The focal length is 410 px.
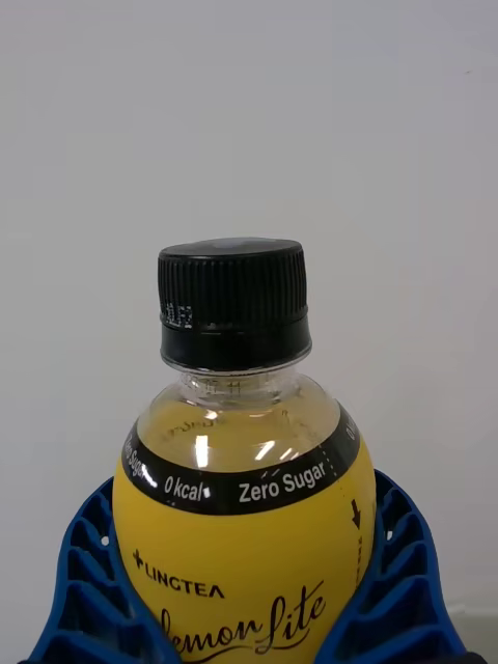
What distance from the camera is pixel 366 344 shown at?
10.75 inches

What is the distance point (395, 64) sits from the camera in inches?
10.47

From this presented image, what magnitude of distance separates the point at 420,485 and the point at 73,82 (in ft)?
1.287

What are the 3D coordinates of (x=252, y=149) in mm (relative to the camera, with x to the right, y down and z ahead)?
(4, -134, 297)

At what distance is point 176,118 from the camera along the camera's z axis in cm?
30.3

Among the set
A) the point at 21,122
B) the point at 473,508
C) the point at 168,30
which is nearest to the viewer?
the point at 473,508

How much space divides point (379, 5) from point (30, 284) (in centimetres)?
33.1

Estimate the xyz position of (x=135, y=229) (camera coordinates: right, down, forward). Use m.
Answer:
(-0.089, -0.082, 0.321)

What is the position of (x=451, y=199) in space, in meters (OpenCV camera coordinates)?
(0.132, -0.086, 0.261)

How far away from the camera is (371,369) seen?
0.897 ft

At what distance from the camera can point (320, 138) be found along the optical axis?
11.07 inches

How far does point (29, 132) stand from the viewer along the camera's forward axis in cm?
32.3

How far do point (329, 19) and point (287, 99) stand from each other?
56mm

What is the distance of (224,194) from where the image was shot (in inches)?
11.93

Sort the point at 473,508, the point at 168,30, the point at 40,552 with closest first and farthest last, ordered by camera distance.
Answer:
1. the point at 473,508
2. the point at 168,30
3. the point at 40,552

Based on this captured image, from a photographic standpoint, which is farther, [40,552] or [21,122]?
[40,552]

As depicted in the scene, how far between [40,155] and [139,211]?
94 mm

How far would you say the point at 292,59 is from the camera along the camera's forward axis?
281 millimetres

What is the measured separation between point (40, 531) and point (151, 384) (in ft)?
0.661

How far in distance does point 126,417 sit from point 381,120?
11.53 inches

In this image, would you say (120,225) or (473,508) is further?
(120,225)

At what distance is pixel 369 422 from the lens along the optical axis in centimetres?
27.8

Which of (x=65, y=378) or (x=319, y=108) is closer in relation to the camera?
(x=319, y=108)
